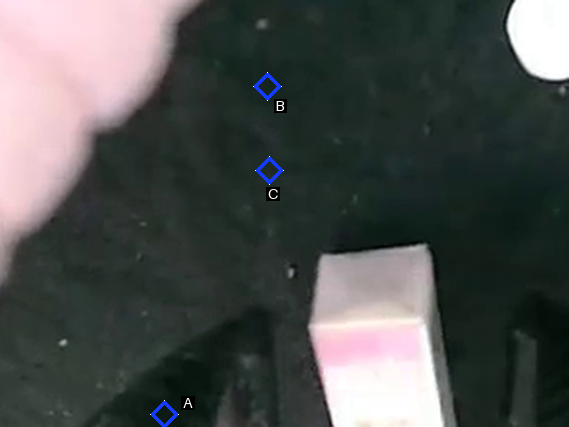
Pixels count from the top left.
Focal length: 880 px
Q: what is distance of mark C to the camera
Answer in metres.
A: 0.127 m.
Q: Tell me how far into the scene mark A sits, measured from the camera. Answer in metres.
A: 0.106 m.
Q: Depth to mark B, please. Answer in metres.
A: 0.119 m.
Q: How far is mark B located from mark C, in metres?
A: 0.014 m.
